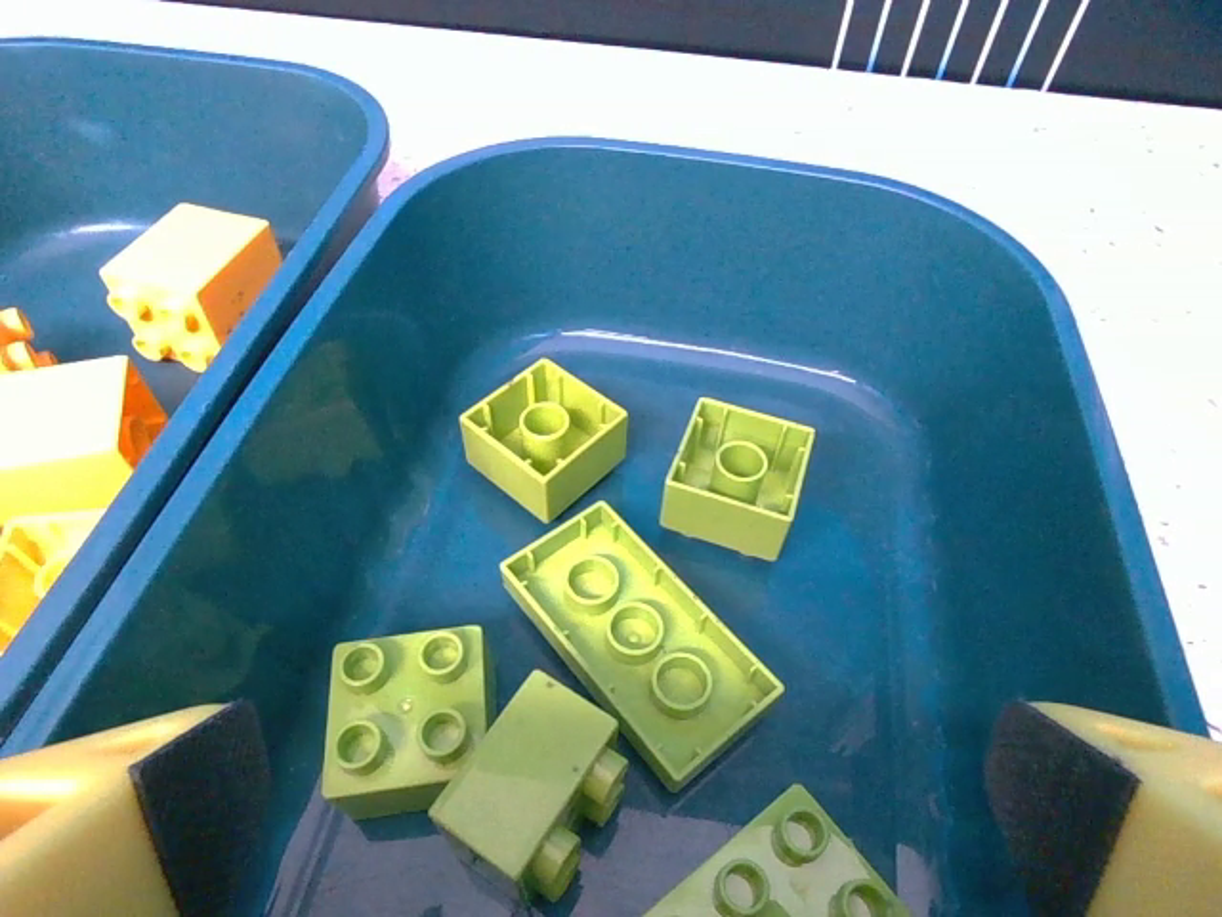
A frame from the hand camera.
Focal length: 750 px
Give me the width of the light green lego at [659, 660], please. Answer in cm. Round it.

about 3cm

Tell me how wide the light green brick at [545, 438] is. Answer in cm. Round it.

about 4cm

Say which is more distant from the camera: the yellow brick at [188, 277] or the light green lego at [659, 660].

the yellow brick

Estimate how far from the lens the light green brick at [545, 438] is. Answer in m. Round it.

about 0.19m

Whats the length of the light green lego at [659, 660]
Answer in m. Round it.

about 0.06m

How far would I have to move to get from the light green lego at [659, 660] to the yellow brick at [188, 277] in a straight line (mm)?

about 169mm

